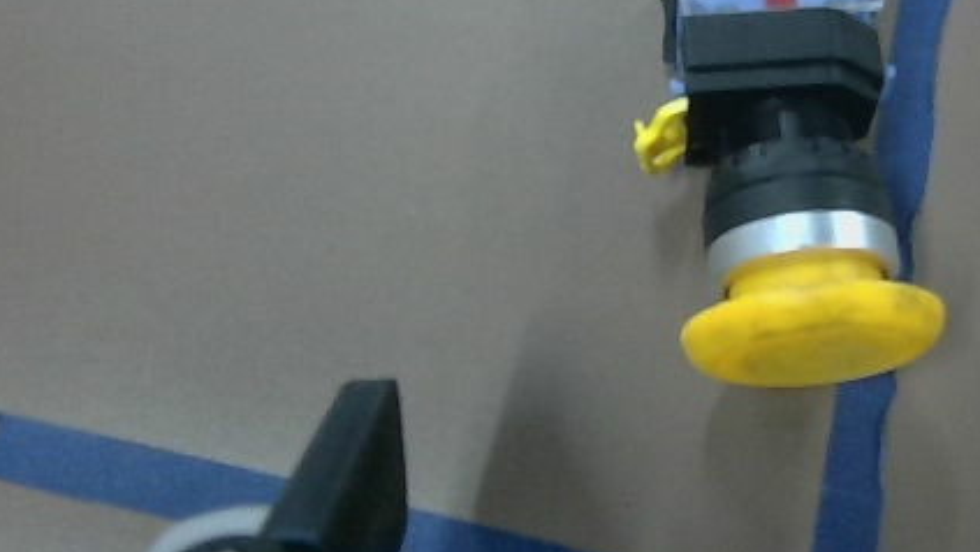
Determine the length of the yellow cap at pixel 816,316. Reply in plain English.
It measures roughly 36 millimetres.

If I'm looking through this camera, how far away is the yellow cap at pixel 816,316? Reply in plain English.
It's 148 millimetres away.

